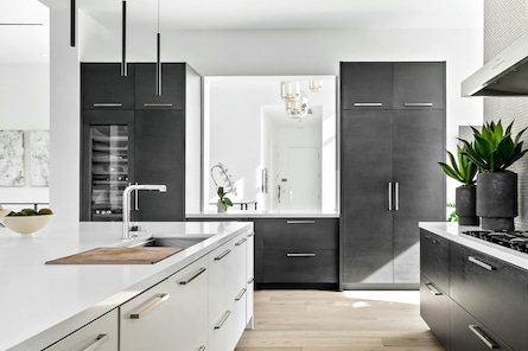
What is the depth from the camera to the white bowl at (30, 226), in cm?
221.7
